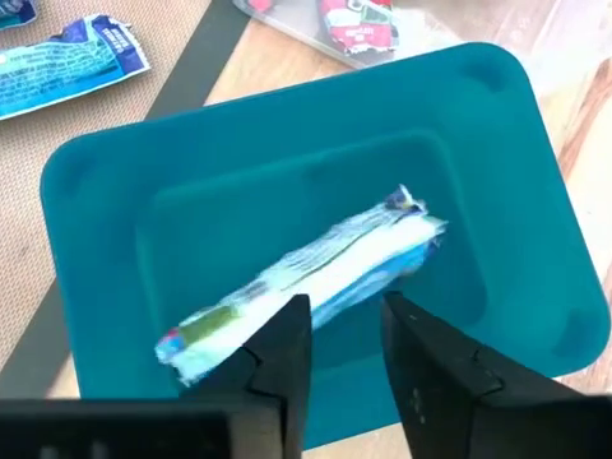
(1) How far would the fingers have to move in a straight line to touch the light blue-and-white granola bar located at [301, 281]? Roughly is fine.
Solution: ~0.07 m
